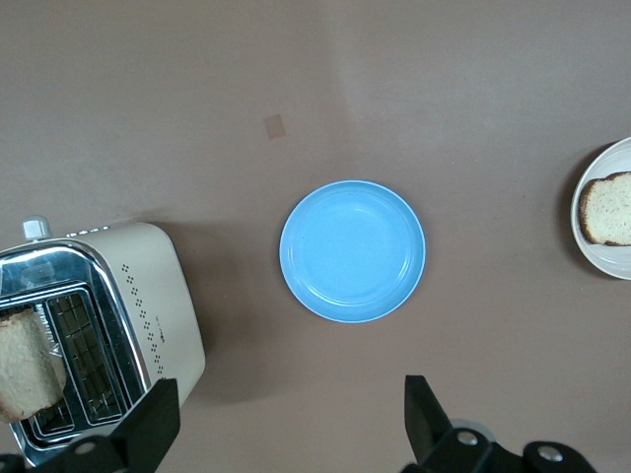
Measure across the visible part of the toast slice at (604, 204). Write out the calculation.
Actual size ≈ 8.9 cm
Edge pixels: (604, 178), (604, 243)
Size in the image = 243 − 178 = 65 px
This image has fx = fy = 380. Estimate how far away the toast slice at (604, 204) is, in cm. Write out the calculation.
Depth = focal length × actual size ÷ size in the image = 380 × 8.9 ÷ 65 = 52.0 cm
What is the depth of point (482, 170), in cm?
52.7
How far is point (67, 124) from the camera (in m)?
0.53
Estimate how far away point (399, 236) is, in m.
0.53
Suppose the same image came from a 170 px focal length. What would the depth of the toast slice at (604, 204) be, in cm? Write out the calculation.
Depth = focal length × actual size ÷ size in the image = 170 × 8.9 ÷ 65 = 23.3 cm
